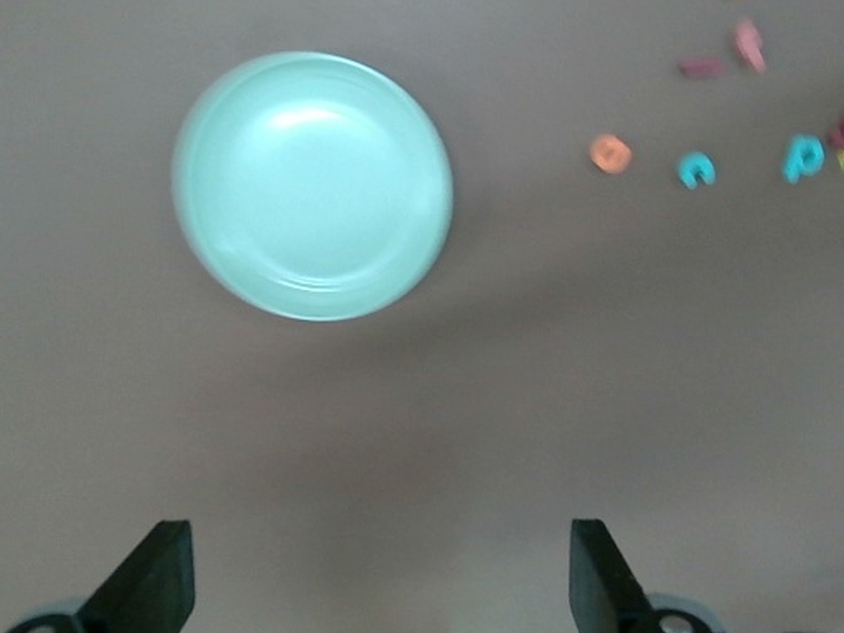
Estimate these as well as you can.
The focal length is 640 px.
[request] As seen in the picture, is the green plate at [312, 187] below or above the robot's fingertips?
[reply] above
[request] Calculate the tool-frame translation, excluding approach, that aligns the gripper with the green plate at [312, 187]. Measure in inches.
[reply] left 3.0 in and up 4.5 in
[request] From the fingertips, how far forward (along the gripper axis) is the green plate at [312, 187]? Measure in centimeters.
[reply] 33.7 cm
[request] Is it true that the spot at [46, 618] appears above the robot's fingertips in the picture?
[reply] no
